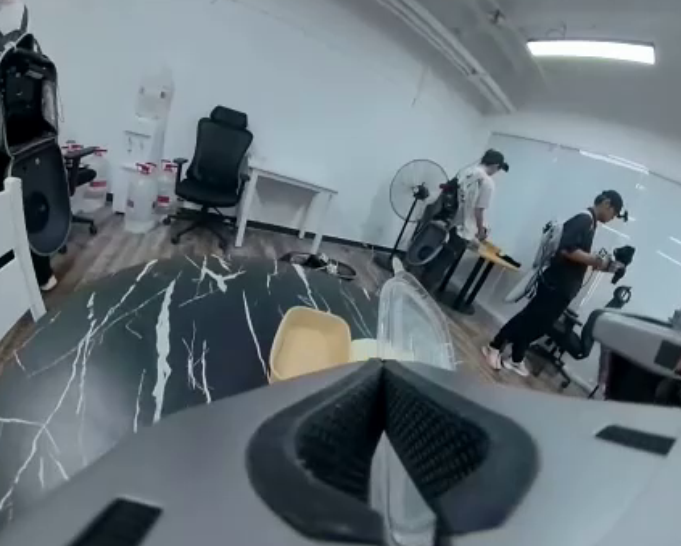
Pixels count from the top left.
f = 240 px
Input: How far away from the viewer does the surface at (549, 113) sit?
Output: 6.6 feet
Input: Compute the norm of the vector from the surface at (573, 60) to the surface at (549, 113).
Output: 2.6 feet
Input: Need depth of the surface at (409, 33) from the camera.
Output: 6.3 feet
Input: What is the depth value of the surface at (464, 140)?
Output: 9.6 feet
Input: When you look at this photo, can you tell me which of the two, the surface at (205, 140) or the surface at (271, 190), is positioned farther away from the camera that took it?
Output: The surface at (271, 190)
